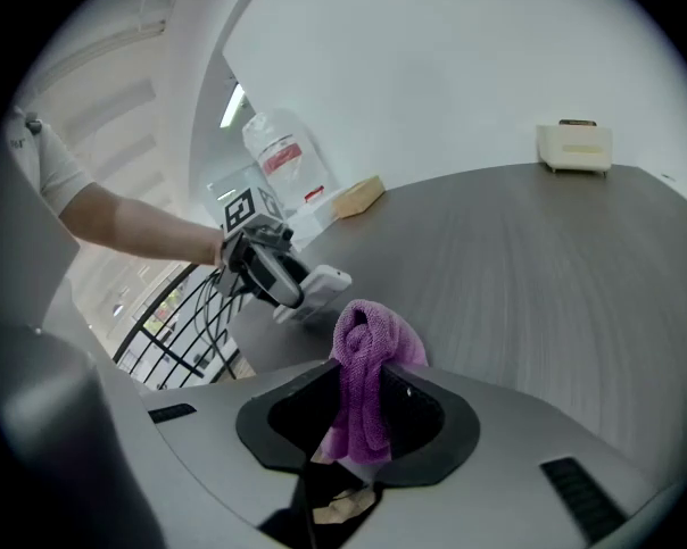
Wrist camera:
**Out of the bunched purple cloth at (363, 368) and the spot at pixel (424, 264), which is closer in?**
Measured from the camera, the closer of the bunched purple cloth at (363, 368) and the spot at pixel (424, 264) is the bunched purple cloth at (363, 368).

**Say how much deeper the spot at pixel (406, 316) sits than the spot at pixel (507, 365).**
The camera's distance to the spot at pixel (406, 316) is greater than its distance to the spot at pixel (507, 365) by 9.4 centimetres.

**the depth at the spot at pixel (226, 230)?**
The depth of the spot at pixel (226, 230) is 20.1 centimetres.

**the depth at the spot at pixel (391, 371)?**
In this image, the depth of the spot at pixel (391, 371) is roughly 8.5 centimetres.

